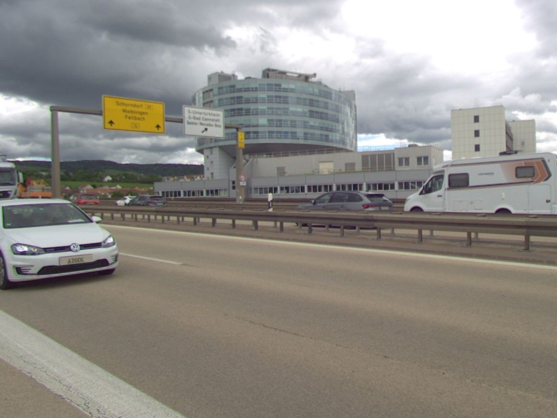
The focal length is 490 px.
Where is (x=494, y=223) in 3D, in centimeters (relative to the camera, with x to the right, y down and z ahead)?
(453, 32, 983)

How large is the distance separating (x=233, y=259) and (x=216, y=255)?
0.87 metres

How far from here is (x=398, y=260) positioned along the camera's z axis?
9.38 m

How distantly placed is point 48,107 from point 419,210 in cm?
2975

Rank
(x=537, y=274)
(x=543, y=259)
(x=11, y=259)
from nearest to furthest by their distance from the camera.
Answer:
(x=537, y=274) < (x=543, y=259) < (x=11, y=259)

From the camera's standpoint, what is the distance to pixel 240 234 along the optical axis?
15832 millimetres

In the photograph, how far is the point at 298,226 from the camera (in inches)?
661

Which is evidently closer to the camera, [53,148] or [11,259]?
[11,259]

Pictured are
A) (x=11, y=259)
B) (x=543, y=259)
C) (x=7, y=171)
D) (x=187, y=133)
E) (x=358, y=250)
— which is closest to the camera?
(x=543, y=259)

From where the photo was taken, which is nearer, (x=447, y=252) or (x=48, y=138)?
(x=447, y=252)

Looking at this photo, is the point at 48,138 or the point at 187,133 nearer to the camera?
the point at 48,138

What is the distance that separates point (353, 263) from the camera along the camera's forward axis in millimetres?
9329

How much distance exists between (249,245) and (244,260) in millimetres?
2911

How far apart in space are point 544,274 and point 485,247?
2.93 metres

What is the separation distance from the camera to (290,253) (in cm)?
1113

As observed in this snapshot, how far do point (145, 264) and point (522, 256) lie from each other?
7.46 meters

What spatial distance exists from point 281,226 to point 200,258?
7008 millimetres

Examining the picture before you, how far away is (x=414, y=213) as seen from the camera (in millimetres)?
13116

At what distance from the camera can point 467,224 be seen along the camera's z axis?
10290 mm

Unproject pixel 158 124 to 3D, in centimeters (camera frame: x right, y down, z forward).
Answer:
(-913, -637, 3944)

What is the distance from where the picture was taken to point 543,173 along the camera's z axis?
15793 millimetres

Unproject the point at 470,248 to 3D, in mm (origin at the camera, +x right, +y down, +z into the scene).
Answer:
(4034, 822, 9904)

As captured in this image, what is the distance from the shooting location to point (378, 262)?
30.2 feet
